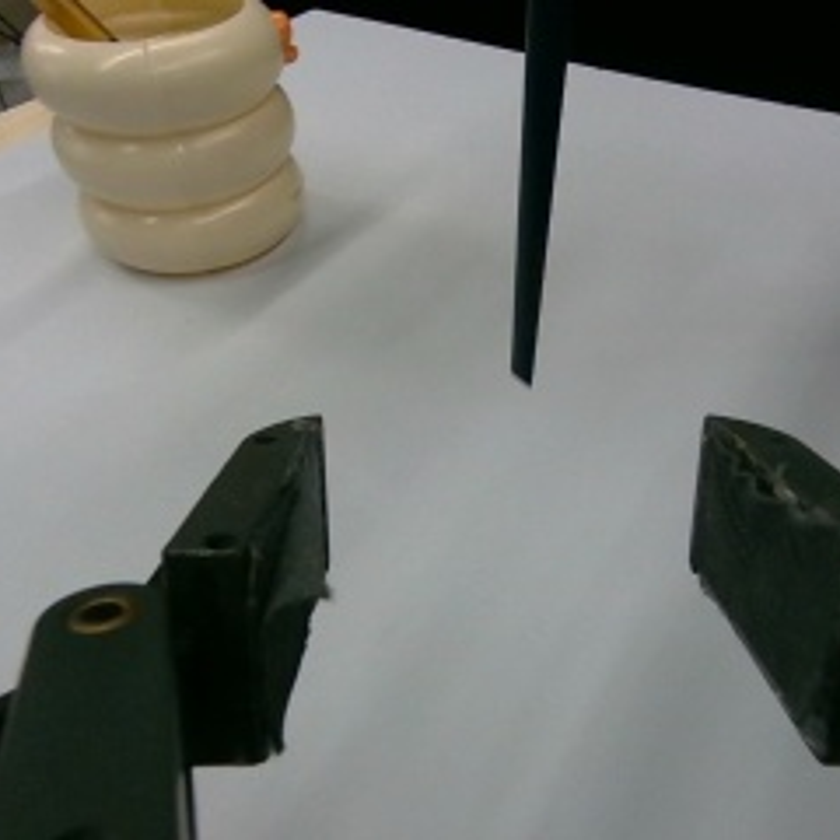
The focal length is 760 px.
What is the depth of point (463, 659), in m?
0.216
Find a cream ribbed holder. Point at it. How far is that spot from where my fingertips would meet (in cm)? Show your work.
Where the fingertips would meet: pixel (516, 470), depth: about 11.4 cm
Cream ribbed holder: pixel (169, 134), depth: about 29.7 cm
Forward = object depth - fingertip depth = 29.7 - 11.4 = 18.3 cm
Right of the fingertips: about -12.0 cm
Down from the fingertips: about -11.9 cm
Distance = sqrt(forward^2 + right^2 + down^2) = sqrt(18.3^2 + (-12.0)^2 + (-11.9)^2) = 24.9 cm
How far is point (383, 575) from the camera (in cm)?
23.5
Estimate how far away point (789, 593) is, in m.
0.079
